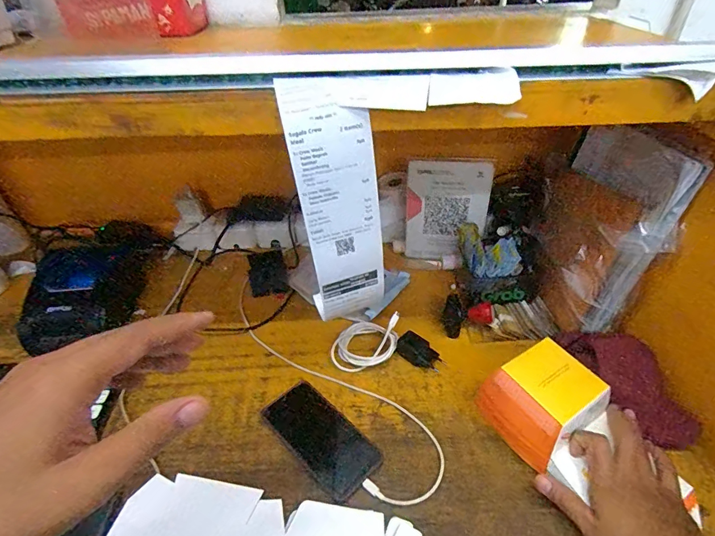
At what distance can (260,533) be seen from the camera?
0.441 m

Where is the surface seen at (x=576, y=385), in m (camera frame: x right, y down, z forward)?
(0.253, 0.136, 0.469)

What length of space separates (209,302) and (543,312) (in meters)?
0.552

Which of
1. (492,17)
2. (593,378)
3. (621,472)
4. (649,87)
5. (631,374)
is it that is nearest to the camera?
(649,87)

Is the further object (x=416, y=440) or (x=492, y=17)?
(x=492, y=17)

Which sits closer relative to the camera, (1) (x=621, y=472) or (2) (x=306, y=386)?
(1) (x=621, y=472)

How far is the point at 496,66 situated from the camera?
38.8 cm

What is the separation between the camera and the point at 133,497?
46.4 cm

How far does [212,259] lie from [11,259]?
1.329 feet

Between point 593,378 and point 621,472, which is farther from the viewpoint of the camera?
point 593,378

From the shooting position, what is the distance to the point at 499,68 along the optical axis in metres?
0.380

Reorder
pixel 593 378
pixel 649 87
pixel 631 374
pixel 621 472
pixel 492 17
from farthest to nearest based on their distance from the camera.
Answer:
pixel 492 17 → pixel 631 374 → pixel 593 378 → pixel 621 472 → pixel 649 87

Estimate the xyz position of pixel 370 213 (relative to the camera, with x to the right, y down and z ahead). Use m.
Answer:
(0.014, -0.058, 0.430)

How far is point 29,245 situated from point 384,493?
0.823m

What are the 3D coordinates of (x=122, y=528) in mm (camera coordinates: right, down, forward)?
(-248, 275, 439)

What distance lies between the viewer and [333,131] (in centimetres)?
37.3

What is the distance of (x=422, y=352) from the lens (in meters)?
0.609

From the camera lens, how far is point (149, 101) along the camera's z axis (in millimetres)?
376

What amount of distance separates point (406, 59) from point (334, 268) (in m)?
0.224

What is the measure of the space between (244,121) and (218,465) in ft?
1.326

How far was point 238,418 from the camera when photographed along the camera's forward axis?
21.83 inches

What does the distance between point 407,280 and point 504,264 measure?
0.600ft

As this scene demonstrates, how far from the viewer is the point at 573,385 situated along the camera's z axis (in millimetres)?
470
